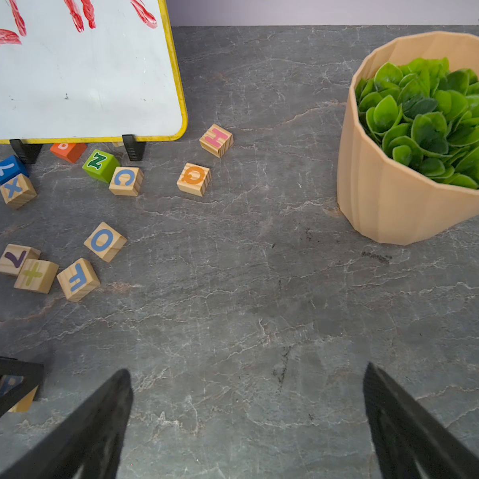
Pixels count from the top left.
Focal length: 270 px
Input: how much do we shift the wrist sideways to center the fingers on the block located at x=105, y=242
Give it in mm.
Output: Probably 153 mm left.
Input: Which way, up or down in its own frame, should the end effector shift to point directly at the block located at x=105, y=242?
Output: Shift down.
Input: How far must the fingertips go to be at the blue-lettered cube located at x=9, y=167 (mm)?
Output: 409 mm away.
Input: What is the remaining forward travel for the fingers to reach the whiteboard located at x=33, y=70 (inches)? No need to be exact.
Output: Approximately 11 in.
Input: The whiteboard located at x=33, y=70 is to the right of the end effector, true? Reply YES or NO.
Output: NO.
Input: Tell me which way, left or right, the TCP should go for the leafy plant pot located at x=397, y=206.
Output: Right.
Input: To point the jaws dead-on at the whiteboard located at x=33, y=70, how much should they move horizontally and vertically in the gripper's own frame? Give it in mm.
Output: Shift 233 mm left and 106 mm up.
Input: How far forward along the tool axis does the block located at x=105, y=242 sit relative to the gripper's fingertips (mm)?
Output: Roughly 189 mm ahead of the tips.
